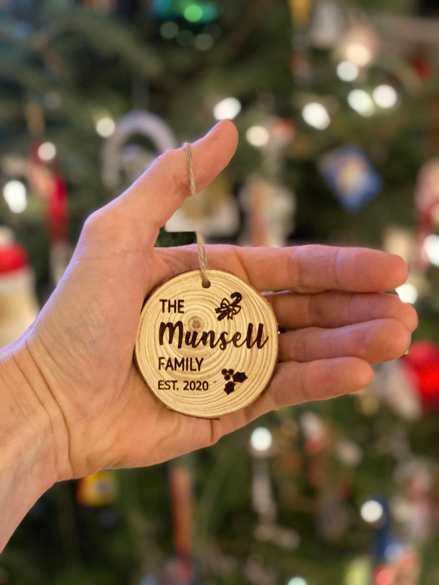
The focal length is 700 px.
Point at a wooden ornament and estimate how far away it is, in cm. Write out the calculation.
Position in the image: (206, 343)
Edge pixels: (198, 271), (211, 417)
Span in pixels = √((211 − 198)² + (417 − 271)²) = 147 px
Actual span ≈ 6.7 cm
Distance from the camera = focal length × actual span / span in pixels = 700 × 6.7 / 147 = 31.9 cm
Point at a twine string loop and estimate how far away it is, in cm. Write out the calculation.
Position in the image: (198, 234)
Edge pixels: (187, 142), (206, 287)
Span in pixels = √((206 − 187)² + (287 − 142)²) = 146 px
Actual span ≈ 6.7 cm
Distance from the camera = focal length × actual span / span in pixels = 700 × 6.7 / 146 = 32.1 cm
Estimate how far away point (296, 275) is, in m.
0.327
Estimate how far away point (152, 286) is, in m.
0.323
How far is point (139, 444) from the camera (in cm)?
31.9
